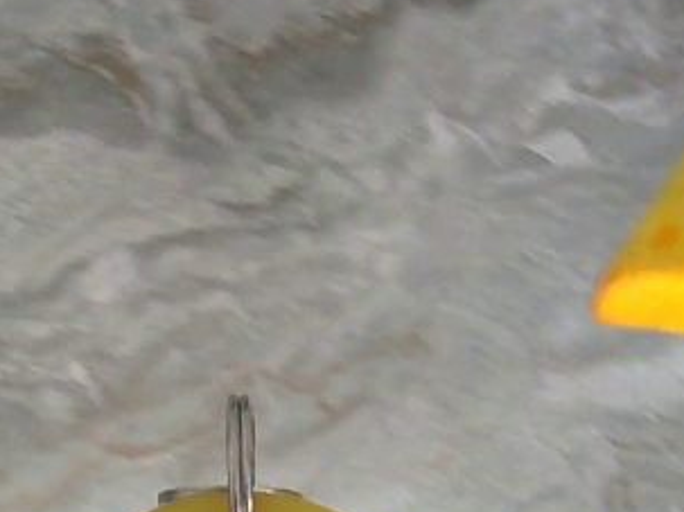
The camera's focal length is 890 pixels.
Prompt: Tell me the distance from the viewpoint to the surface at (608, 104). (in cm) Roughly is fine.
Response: 47cm

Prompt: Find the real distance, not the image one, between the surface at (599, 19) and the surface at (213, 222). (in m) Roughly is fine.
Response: 0.26m

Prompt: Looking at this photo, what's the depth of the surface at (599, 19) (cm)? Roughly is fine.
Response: 48cm

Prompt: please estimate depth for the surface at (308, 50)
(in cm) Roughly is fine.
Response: 39cm

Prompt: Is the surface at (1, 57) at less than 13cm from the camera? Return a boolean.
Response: false

